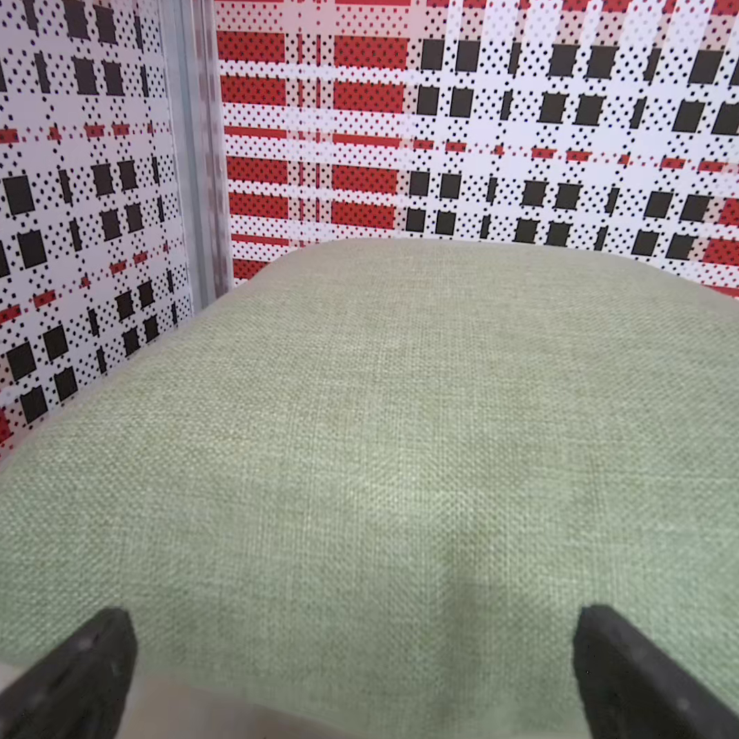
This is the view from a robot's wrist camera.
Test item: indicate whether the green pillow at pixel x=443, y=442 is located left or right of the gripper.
right
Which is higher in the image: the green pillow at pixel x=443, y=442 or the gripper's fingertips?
the green pillow at pixel x=443, y=442
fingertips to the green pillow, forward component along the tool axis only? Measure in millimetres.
75
